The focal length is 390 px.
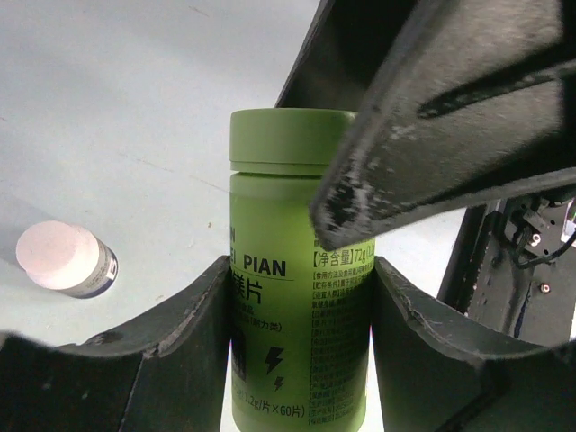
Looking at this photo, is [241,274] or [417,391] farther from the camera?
[241,274]

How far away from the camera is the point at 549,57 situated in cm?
7.2

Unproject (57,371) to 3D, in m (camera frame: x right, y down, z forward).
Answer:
(-0.027, 0.018, 0.047)

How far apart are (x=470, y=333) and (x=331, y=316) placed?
50 mm

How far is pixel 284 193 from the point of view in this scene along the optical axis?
4.39 inches

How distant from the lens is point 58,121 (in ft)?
1.299

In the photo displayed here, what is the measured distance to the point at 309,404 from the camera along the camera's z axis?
4.82 inches

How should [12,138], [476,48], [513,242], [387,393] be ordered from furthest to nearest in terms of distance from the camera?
[513,242]
[12,138]
[387,393]
[476,48]

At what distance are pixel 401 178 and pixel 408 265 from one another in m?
0.343

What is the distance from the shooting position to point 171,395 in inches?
2.99

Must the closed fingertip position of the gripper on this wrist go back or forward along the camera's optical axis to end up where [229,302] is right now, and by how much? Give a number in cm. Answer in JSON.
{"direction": "back", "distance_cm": 2.2}

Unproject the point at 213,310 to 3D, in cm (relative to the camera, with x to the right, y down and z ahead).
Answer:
(-2.0, 2.6, 10.6)

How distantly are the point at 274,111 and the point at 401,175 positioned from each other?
45 mm

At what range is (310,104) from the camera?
0.152 meters

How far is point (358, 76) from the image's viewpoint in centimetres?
14.4

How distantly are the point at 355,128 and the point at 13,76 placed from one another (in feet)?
1.487

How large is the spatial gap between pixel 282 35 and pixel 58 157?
0.930ft

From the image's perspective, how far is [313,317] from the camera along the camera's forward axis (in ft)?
0.381

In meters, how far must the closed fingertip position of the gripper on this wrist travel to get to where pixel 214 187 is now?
0.265

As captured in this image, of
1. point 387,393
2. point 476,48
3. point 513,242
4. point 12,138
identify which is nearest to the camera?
point 476,48

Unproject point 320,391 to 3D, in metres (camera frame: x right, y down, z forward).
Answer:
(0.011, 0.056, 0.122)

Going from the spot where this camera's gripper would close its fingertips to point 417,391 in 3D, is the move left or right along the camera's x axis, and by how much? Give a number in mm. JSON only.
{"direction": "right", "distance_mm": 22}

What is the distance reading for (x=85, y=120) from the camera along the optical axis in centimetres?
40.1

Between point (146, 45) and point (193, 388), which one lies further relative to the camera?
point (146, 45)

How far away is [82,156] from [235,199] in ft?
1.073

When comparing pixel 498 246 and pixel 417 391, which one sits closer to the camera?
pixel 417 391

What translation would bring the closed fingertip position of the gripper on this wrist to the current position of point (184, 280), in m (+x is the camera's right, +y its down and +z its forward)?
(-0.103, 0.040, 0.215)
